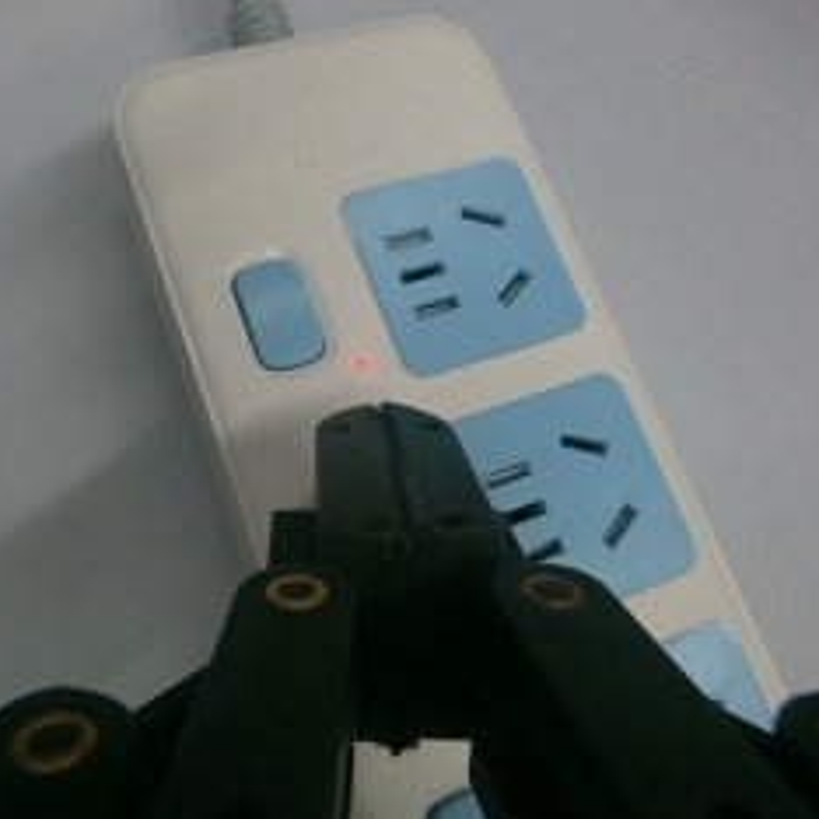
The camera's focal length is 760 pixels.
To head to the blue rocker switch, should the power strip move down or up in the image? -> down
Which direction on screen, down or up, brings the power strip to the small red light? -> down
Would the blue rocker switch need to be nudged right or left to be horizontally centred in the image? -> right
